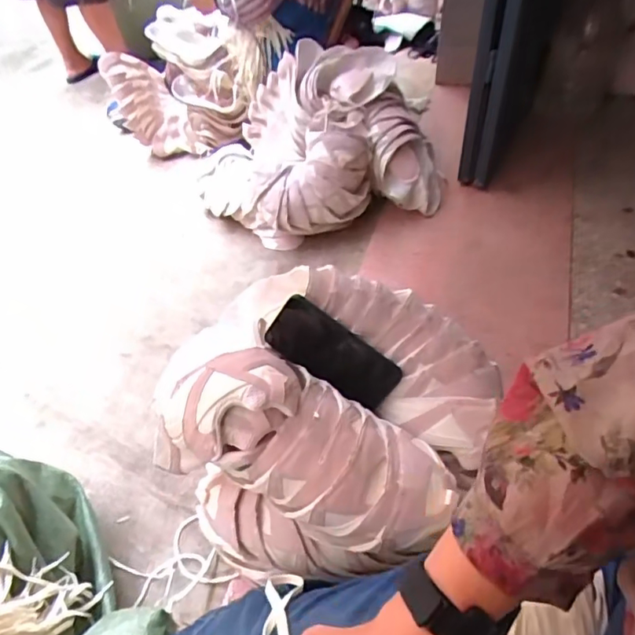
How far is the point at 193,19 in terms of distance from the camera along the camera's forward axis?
5.670ft

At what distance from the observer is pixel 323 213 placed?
55.48 inches

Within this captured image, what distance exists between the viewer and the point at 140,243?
5.346 ft

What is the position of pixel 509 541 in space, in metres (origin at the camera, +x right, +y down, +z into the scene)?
(0.109, 0.128, 0.297)

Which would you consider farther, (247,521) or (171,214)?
(171,214)

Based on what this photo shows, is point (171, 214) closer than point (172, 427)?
No

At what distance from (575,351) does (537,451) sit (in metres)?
0.067

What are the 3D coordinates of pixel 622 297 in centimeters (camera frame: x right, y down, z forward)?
(72.7, -4.8, 123.7)

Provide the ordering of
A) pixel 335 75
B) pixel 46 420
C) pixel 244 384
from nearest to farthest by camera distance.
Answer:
pixel 244 384 < pixel 46 420 < pixel 335 75

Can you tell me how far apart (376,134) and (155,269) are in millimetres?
718

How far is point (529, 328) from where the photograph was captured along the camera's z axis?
117.1 cm

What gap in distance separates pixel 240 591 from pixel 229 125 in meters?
1.418

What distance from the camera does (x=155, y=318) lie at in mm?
1327

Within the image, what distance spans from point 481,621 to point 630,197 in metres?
1.493

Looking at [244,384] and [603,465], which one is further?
[244,384]

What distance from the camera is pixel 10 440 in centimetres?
118.8

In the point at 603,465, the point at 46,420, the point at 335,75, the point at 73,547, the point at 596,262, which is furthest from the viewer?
the point at 335,75

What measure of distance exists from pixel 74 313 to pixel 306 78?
2.977ft

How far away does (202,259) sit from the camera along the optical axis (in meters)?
1.471

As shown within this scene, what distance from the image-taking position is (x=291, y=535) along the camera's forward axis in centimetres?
67.3

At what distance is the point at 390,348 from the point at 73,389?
89.8cm

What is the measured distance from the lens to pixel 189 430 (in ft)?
1.895

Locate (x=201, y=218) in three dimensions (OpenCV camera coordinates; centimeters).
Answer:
(-35.4, -30.4, 160.3)
